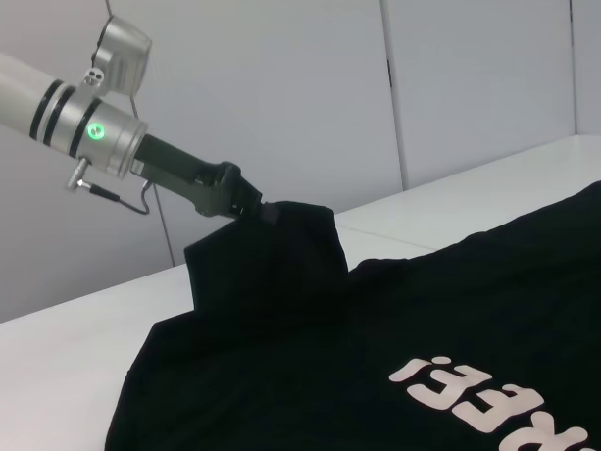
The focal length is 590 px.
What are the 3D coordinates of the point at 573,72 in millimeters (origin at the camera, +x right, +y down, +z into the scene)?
(501, -282, 1098)

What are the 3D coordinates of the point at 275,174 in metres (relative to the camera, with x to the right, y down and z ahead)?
(-0.039, -0.081, 0.932)

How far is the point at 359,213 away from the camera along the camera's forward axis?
90.2 centimetres

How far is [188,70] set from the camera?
85.5cm

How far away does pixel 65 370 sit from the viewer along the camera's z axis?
1.803 feet

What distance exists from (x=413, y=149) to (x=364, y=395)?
26.24 inches

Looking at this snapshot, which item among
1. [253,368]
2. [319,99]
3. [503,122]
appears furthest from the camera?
[503,122]

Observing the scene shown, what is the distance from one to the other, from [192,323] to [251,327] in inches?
2.09

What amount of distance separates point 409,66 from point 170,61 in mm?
384

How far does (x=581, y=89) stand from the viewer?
43.21 inches

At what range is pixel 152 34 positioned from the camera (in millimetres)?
830

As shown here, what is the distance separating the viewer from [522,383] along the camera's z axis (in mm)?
391

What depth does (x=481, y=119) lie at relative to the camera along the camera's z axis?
3.446ft

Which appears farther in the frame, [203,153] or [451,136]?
[451,136]

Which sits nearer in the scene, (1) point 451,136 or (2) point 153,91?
(2) point 153,91

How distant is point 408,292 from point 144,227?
1.543ft

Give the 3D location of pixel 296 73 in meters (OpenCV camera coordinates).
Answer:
(-0.006, -0.232, 0.908)

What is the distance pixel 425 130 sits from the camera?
1013mm

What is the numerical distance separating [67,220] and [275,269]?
44.0 cm

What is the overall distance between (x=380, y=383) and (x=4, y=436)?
28.6 centimetres

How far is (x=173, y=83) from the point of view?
2.801 ft

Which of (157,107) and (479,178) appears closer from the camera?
(157,107)

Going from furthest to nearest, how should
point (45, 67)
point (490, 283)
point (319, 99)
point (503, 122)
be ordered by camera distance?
point (503, 122) → point (319, 99) → point (45, 67) → point (490, 283)
